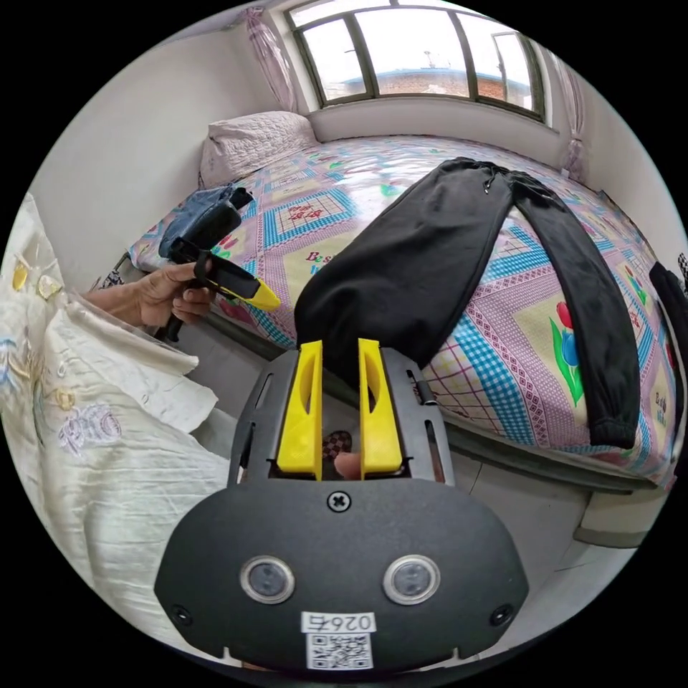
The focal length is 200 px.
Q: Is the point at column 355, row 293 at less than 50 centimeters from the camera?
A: yes
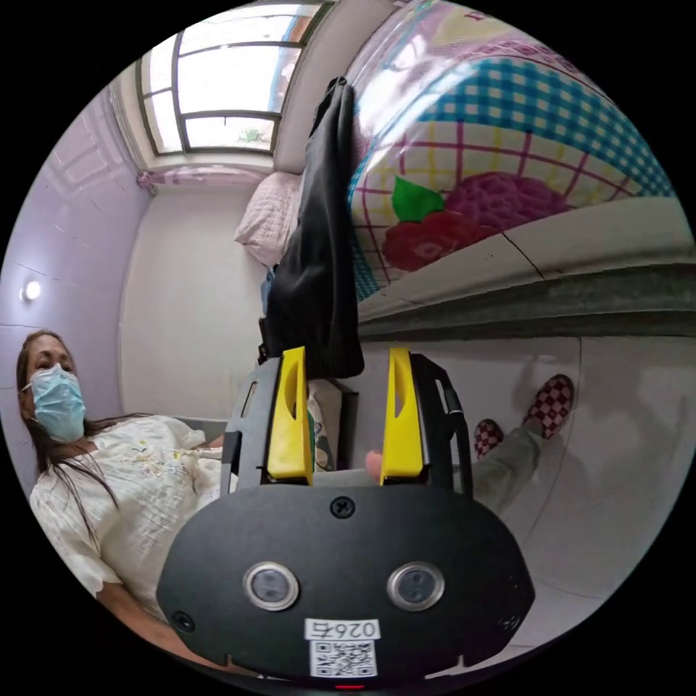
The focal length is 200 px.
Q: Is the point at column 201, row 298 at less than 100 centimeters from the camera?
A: no
